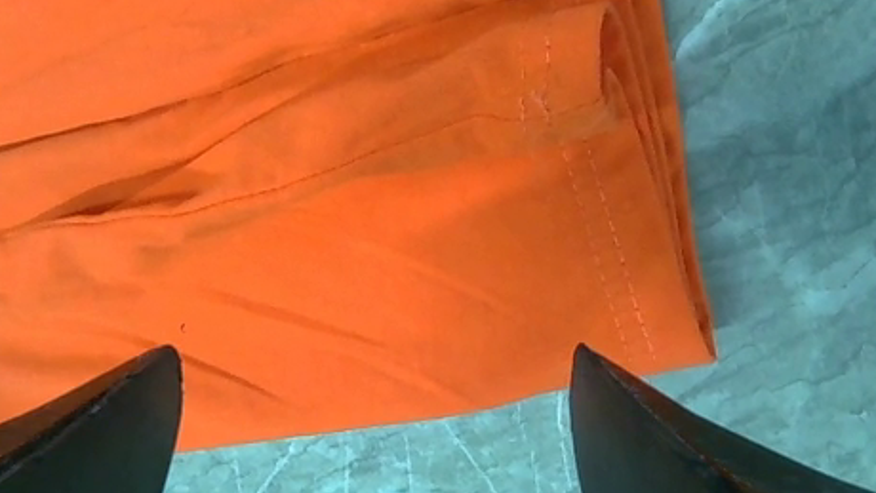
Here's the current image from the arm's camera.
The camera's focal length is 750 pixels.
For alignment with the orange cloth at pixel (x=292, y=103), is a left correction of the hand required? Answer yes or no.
yes
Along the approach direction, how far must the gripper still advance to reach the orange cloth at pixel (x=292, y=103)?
Estimated 0.078 m.
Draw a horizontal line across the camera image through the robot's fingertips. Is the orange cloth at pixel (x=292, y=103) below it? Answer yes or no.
No.
